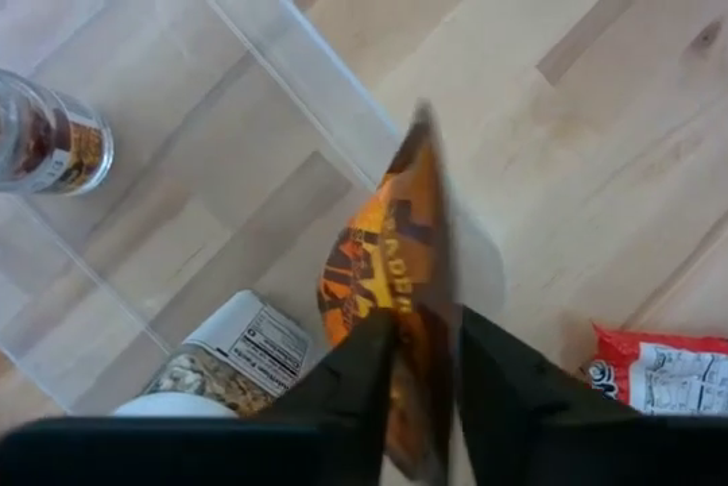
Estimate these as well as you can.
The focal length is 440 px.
A vertical line sweeps across the photo from right to left. Which does it reach last, the brown packet at x=390, y=265 or the spice jar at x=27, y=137? Answer: the spice jar
To tow the spice jar closer to the centre of the photo, which side of it should the rope be tied to, left or right? Answer: right
